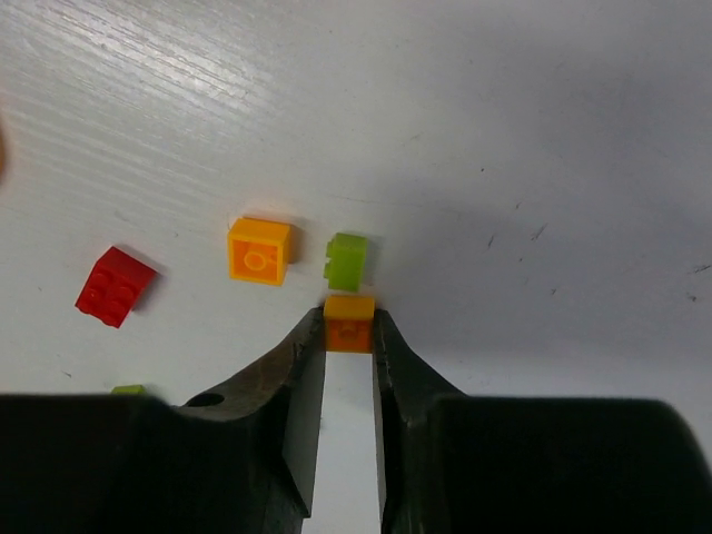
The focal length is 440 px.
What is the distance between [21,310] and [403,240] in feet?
0.471

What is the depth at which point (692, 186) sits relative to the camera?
11.6 centimetres

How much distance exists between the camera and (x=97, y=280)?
13.7cm

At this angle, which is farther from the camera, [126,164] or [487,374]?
[487,374]

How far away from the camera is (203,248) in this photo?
0.454 feet

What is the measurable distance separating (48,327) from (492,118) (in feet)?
0.567

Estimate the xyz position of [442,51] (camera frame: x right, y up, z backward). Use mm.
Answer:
(18, 50, -102)

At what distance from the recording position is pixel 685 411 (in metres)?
0.167

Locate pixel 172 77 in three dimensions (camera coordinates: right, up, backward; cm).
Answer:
(-4.8, 4.7, -10.9)

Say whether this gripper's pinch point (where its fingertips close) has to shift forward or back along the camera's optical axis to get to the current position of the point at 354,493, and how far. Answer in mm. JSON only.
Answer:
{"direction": "forward", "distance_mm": 69}

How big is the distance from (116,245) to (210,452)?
0.377 feet

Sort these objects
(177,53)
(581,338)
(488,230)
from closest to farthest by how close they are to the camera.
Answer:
(177,53)
(488,230)
(581,338)

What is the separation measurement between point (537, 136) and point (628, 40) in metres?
0.027

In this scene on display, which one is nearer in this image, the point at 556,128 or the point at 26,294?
the point at 556,128

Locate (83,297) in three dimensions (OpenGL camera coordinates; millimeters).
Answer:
(-92, -11, -142)

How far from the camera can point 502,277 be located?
13.7 cm

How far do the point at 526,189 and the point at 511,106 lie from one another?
0.93 inches

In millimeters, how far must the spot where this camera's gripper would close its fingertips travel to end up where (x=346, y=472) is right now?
100

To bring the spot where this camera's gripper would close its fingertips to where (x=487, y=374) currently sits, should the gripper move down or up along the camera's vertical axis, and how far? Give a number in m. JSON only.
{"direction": "down", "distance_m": 0.022}

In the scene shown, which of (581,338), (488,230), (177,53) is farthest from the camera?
(581,338)

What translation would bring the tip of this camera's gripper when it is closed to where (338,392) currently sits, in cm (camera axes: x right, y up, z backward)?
(-0.5, -3.2, -2.5)

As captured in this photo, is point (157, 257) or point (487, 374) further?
point (487, 374)

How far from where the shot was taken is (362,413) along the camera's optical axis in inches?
7.11

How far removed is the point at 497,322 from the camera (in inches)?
5.80

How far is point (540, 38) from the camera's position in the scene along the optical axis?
0.323 ft

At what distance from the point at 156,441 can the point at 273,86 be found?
92 mm

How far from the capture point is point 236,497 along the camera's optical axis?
0.191 feet
